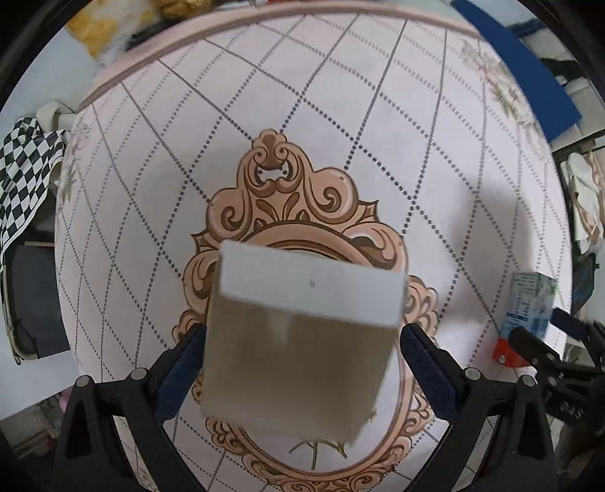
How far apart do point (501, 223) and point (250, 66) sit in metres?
0.257

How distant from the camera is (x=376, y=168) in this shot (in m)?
0.146

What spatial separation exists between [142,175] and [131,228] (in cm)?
4.7

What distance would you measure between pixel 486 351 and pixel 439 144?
0.172m

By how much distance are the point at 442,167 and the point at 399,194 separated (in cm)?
4.6

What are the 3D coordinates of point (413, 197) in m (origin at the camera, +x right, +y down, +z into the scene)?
(0.075, -0.041, 0.144)

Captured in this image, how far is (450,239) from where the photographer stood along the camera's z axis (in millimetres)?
142

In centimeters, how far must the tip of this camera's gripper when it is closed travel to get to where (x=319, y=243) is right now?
4.7

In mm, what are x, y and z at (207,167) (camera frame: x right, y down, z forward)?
(-71, -66, 152)

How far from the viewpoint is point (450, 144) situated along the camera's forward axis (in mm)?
143

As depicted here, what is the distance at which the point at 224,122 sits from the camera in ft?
0.501

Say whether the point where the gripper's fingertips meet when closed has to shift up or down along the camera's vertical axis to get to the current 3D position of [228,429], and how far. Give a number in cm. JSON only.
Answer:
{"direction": "down", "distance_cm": 11.1}

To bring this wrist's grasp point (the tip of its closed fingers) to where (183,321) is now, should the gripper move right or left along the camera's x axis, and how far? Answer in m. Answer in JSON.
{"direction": "left", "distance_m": 0.089}

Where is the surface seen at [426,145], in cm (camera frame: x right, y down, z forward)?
(9.3, -8.4, 14.4)

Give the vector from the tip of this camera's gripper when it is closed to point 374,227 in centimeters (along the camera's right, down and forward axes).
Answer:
(4.6, -5.4, 1.5)

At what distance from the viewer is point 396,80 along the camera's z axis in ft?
0.479

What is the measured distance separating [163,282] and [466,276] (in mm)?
227

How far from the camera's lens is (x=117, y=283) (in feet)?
0.509

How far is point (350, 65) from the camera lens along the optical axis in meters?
0.149

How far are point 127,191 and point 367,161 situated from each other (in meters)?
0.202

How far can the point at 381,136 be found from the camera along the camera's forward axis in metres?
0.146

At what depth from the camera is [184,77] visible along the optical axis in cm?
15.7
